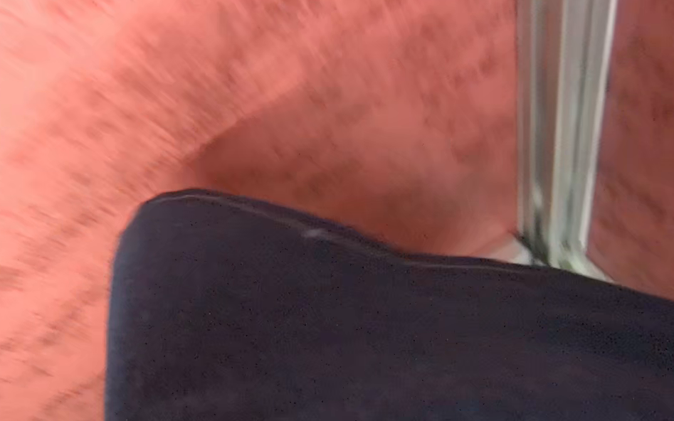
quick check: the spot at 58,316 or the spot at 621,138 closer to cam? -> The spot at 58,316.
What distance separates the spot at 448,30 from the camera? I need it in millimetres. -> Roughly 305 mm.
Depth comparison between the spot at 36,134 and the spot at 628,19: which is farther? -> The spot at 628,19.
